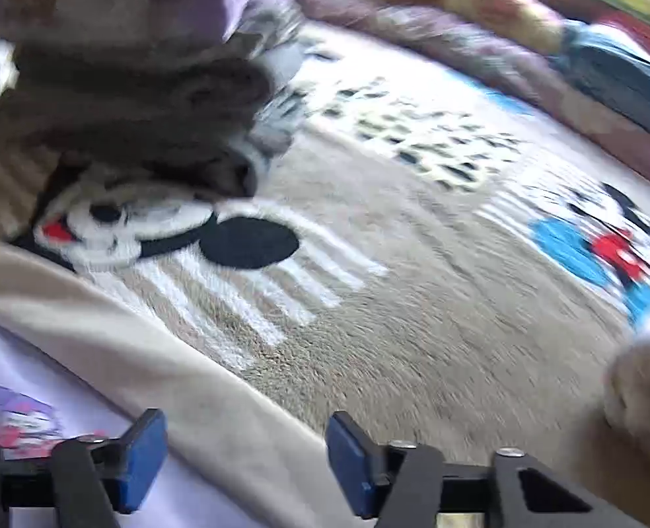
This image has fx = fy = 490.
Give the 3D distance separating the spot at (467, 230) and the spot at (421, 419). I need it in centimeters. 18.9 cm
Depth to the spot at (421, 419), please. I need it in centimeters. 22.1 cm
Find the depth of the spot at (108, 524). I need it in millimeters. 59 mm
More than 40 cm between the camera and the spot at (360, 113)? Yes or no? yes
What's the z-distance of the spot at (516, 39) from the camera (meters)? 0.921 m
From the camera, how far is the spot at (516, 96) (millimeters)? 812 mm
